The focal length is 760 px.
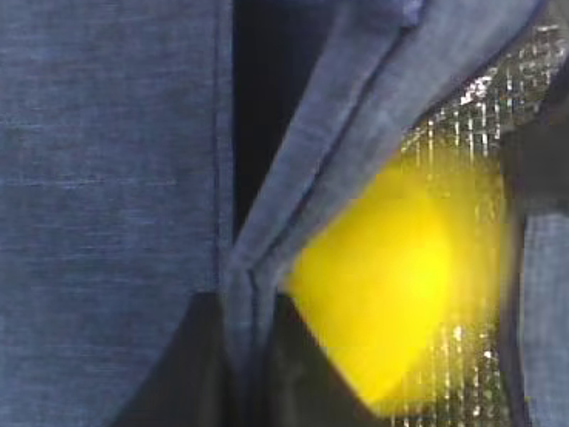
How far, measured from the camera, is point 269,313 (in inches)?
4.29

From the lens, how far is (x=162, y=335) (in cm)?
12.6

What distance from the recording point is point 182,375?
0.092 metres

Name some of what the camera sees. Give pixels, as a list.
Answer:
- lemon [390,284]

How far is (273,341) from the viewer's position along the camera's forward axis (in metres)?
0.101

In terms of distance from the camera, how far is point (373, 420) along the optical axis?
86mm
